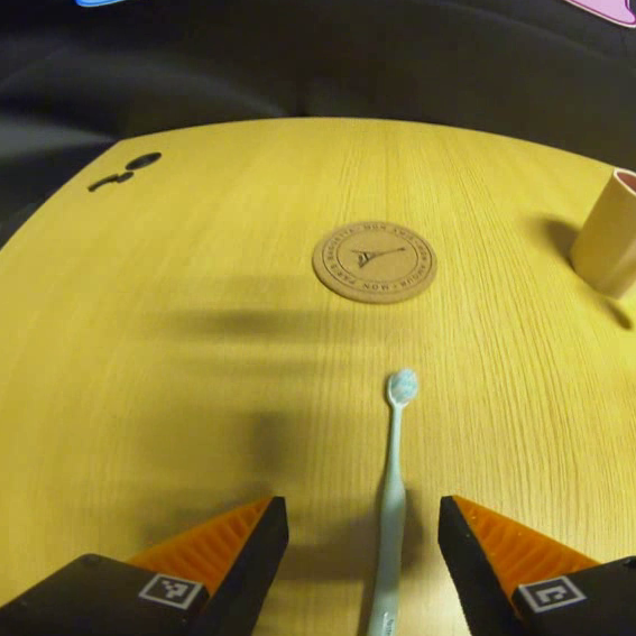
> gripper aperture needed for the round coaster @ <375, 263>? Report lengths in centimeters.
Somewhere near 9.0 centimeters.
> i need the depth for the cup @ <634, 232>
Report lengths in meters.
I'd say 0.200 meters.
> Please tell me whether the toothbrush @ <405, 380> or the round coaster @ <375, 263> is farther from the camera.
Farther: the round coaster
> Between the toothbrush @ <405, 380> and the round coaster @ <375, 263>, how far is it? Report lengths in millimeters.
About 107 millimeters.
